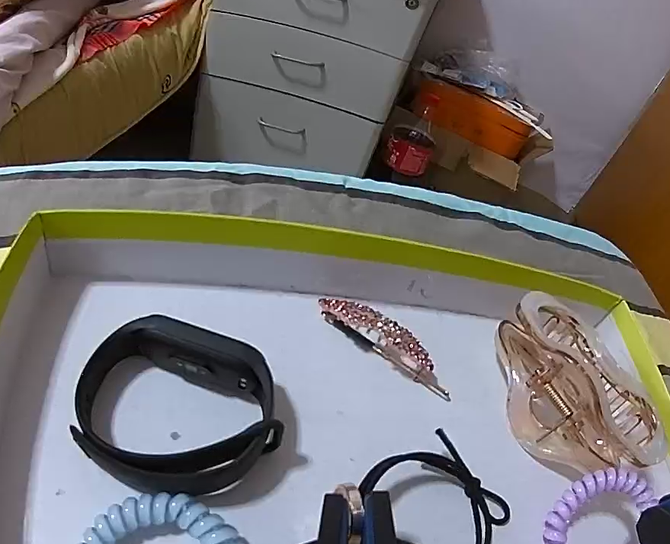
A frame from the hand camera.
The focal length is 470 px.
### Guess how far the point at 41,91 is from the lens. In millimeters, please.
522 mm.

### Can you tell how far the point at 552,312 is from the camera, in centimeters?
18.6 cm.

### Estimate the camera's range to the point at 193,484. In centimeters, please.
11.7 cm.

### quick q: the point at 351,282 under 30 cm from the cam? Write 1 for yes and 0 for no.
1

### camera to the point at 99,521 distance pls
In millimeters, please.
105 mm.

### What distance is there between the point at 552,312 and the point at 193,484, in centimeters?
15.7 cm.

